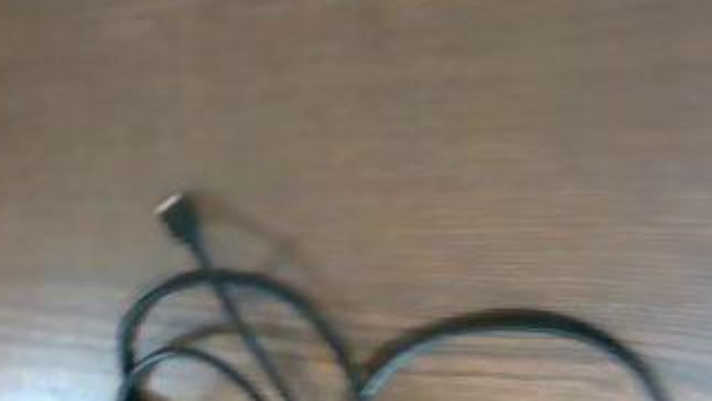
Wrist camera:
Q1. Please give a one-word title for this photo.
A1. Cable

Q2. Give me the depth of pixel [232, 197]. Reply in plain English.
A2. It's 356 mm away.

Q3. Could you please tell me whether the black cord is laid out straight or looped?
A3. Looped

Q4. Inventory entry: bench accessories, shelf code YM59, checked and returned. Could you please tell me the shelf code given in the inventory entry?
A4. YM59

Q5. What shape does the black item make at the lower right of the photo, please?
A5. It makes a rounded arch.

